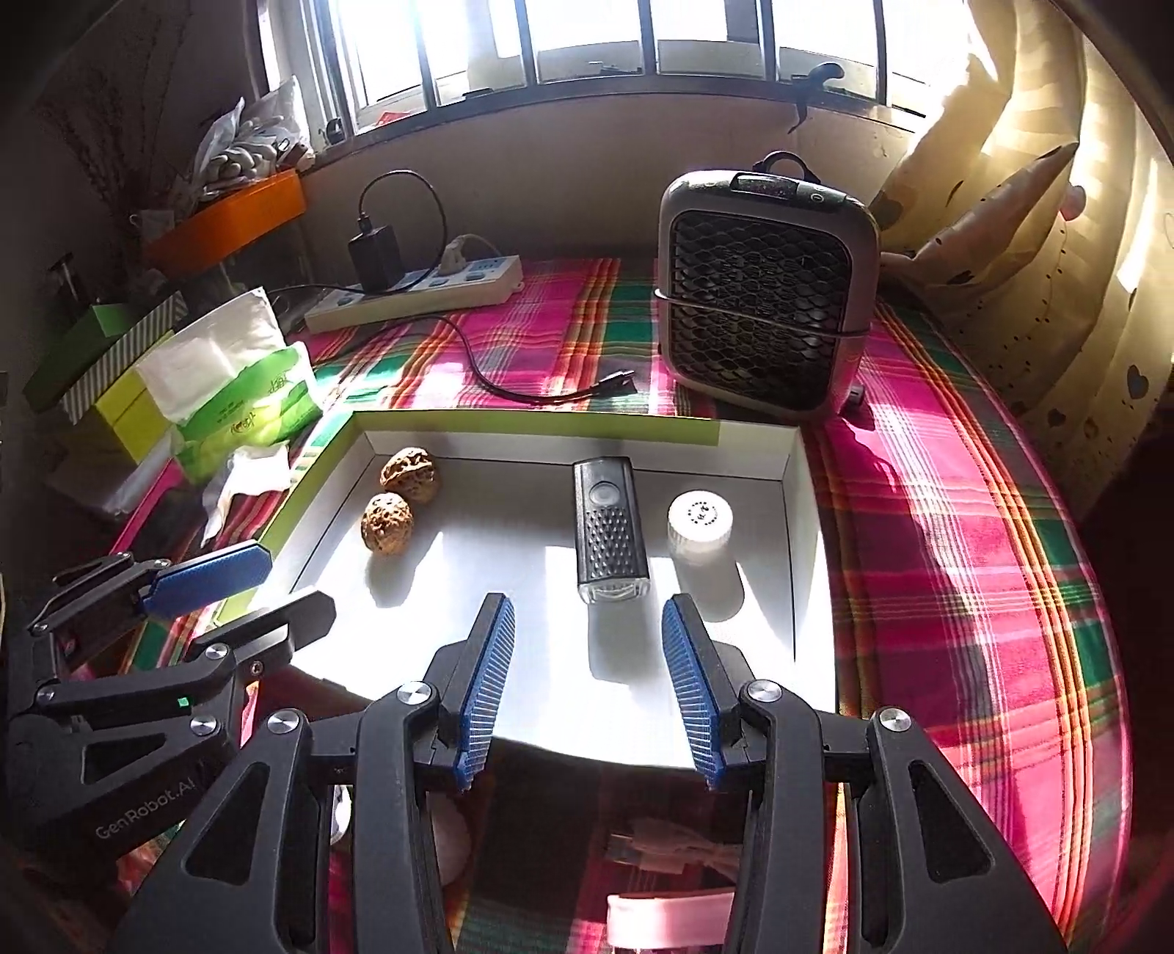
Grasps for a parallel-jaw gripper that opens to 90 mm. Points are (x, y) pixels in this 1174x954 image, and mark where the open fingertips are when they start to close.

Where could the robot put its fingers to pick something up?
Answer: [[354, 565], [434, 509]]

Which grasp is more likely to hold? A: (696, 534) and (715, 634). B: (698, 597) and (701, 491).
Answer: B

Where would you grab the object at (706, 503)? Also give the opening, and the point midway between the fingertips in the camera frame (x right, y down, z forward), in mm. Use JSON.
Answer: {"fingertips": [[717, 491], [724, 598]], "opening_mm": 57, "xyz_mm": [60, 21, 188]}

